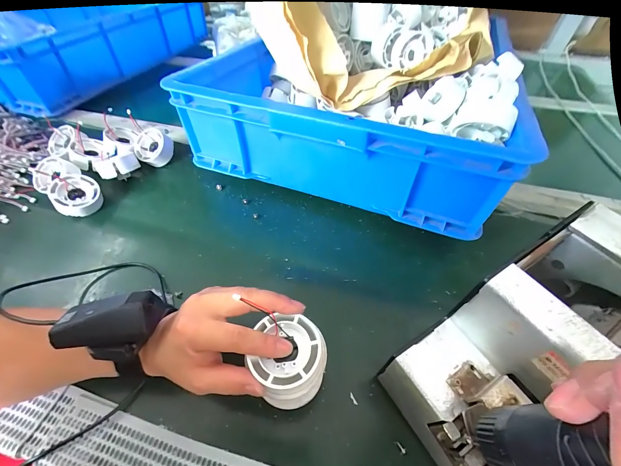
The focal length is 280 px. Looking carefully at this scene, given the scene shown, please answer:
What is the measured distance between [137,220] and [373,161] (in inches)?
13.13

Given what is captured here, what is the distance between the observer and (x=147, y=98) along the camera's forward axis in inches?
24.58

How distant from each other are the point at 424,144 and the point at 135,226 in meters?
0.38

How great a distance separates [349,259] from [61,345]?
277 mm

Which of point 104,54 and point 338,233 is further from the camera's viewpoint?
point 104,54

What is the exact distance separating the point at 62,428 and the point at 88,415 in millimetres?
19

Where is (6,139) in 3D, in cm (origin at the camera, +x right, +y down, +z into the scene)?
(-50.9, -15.7, 46.4)

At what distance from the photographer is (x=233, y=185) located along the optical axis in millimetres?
414

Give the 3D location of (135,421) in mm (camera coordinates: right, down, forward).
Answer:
(-153, 165, 243)

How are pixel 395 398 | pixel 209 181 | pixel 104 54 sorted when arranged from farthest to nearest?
pixel 104 54 → pixel 209 181 → pixel 395 398

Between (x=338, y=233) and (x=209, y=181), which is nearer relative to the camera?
(x=338, y=233)

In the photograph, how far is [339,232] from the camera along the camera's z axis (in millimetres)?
373

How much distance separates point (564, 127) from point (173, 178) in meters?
1.20

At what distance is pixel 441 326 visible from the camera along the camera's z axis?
21.6 cm

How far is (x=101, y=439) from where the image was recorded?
0.769ft

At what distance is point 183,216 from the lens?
0.39 m

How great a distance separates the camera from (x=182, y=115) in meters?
0.36

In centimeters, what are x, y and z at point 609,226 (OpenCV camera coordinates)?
(20.1, -0.4, 18.6)

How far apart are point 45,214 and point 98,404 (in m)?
0.29

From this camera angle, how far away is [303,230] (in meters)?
0.38

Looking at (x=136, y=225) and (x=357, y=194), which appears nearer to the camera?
(x=357, y=194)

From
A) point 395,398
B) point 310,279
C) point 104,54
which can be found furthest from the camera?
point 104,54

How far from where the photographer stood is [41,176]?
39.0 centimetres
